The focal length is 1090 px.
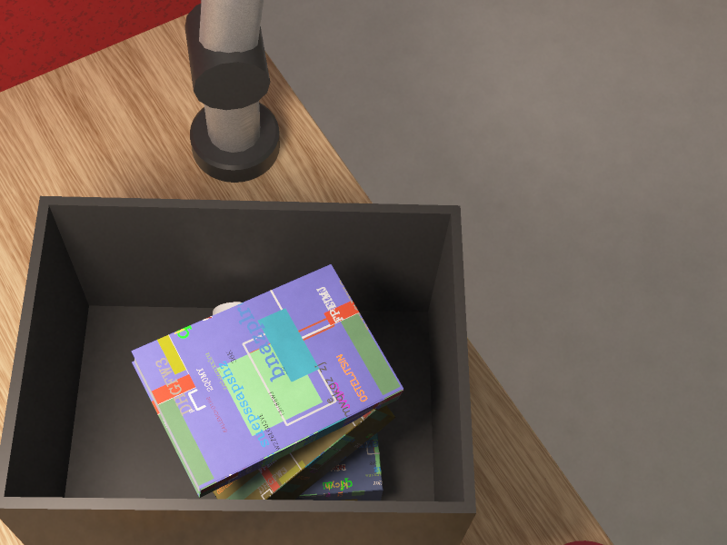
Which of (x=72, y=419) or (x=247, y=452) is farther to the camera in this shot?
(x=72, y=419)

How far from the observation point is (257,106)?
1.24 metres

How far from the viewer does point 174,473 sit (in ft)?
3.71

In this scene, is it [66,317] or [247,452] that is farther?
[66,317]

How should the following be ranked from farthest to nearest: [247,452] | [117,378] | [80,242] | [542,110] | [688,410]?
[542,110] → [688,410] → [117,378] → [80,242] → [247,452]

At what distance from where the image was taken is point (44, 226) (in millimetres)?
1014

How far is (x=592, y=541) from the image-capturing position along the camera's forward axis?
109.8 centimetres

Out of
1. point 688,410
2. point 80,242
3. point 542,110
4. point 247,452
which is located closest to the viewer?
point 247,452

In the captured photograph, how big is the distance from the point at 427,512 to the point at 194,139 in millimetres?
583

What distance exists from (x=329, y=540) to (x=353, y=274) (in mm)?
293

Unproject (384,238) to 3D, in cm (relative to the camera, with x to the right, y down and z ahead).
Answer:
(2.1, -3.4, 108.3)

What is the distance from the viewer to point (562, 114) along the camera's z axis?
2.24 metres

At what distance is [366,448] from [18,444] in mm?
350

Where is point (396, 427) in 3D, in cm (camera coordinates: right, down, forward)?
(3.6, 16.6, 116.7)

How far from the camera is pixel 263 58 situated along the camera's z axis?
3.766ft

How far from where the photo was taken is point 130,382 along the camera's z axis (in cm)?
117.6

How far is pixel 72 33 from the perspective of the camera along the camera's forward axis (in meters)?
1.33

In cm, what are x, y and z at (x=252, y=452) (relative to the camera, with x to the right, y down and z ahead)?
(-9.8, 15.9, 95.6)

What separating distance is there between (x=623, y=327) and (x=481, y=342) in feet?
0.89

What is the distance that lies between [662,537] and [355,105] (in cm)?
102.2

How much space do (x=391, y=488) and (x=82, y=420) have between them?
13.20 inches

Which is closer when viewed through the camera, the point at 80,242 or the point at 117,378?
the point at 80,242

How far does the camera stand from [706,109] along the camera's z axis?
2.26m
